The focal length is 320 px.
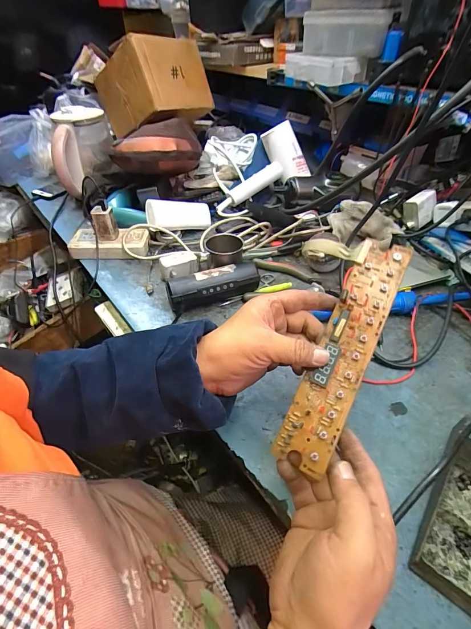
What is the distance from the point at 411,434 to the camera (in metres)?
0.374

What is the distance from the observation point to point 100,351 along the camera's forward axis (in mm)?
342

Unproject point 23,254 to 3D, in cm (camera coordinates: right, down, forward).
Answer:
(-60.5, -17.0, 91.2)

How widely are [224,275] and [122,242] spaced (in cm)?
24.3

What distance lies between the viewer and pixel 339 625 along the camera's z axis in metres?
0.200

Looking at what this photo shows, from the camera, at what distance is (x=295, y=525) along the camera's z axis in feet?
0.946

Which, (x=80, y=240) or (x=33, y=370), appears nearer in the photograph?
(x=33, y=370)

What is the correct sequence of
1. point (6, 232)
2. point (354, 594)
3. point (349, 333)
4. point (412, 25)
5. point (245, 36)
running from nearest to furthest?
1. point (354, 594)
2. point (349, 333)
3. point (412, 25)
4. point (245, 36)
5. point (6, 232)

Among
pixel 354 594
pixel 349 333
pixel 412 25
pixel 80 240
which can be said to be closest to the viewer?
pixel 354 594

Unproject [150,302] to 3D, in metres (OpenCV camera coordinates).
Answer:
(-0.145, -0.020, 0.549)

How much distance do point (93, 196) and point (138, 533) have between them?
2.261 feet

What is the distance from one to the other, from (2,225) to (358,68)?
99.2 cm

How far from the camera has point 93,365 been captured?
13.04 inches

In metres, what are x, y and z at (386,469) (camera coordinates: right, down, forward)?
(0.163, 0.167, 0.346)

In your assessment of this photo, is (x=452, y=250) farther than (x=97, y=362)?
Yes

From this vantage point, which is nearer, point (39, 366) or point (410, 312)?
point (39, 366)

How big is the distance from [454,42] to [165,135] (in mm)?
501

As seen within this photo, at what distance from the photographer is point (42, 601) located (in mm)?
174

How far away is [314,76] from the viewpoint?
0.600 metres

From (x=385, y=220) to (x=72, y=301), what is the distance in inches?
25.54

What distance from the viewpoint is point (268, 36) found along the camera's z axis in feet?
2.593

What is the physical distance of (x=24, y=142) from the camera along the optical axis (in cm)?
96.0

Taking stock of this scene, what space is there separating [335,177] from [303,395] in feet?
1.927
